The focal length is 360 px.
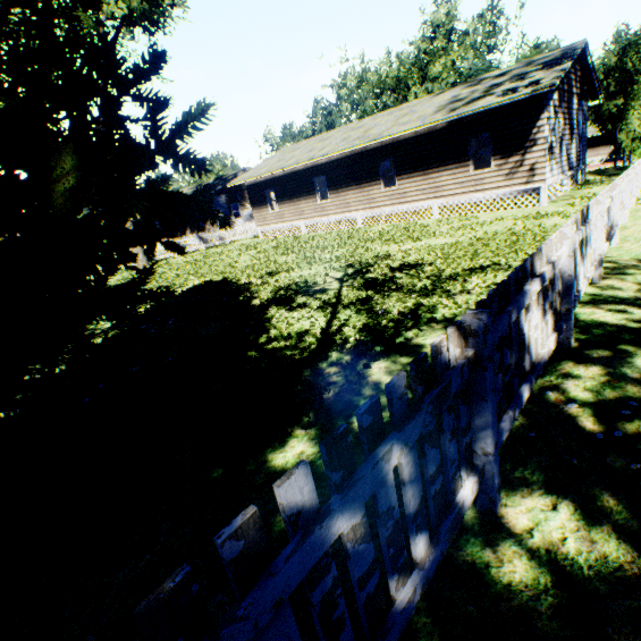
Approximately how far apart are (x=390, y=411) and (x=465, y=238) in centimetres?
1206

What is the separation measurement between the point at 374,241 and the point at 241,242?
18744mm

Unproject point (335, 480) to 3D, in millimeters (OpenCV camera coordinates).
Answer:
(52, 558, 1272)

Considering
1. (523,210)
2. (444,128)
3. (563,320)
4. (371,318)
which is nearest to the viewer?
(563,320)

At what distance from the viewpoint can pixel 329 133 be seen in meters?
26.6

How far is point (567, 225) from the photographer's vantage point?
3.98 m

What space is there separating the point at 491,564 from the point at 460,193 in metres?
18.2

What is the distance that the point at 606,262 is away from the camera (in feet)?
22.3

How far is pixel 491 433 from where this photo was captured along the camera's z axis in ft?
7.31

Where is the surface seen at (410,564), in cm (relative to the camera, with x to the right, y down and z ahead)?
(56, 151, 224)

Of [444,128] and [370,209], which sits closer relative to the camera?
[444,128]

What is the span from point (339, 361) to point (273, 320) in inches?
106

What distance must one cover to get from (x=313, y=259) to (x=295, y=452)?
37.8ft

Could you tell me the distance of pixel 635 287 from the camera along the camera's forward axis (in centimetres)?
541

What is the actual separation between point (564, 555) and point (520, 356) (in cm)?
139

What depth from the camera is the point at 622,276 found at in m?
5.94

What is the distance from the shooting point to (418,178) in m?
18.7

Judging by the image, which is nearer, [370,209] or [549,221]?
[549,221]

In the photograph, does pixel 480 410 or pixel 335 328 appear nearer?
pixel 480 410

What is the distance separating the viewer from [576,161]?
772 inches

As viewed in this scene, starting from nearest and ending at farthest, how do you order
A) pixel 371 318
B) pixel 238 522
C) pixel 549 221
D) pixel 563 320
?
pixel 238 522 < pixel 563 320 < pixel 371 318 < pixel 549 221

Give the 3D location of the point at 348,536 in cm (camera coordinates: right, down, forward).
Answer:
(11, 80, 136)

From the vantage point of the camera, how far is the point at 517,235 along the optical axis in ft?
35.8
